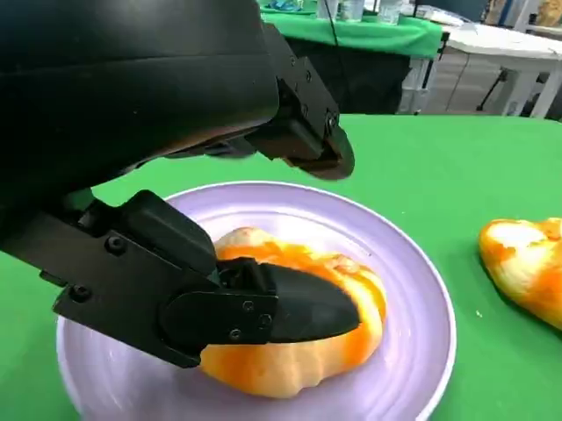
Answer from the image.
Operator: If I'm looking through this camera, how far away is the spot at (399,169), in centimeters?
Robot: About 35.8 centimeters.
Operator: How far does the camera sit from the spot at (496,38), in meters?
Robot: About 0.991 meters.
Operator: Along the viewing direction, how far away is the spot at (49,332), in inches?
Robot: About 6.9 inches.
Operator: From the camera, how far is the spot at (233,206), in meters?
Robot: About 0.261 meters.
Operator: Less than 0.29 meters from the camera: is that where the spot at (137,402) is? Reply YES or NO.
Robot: YES.
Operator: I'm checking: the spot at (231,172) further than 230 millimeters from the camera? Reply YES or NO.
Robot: YES.
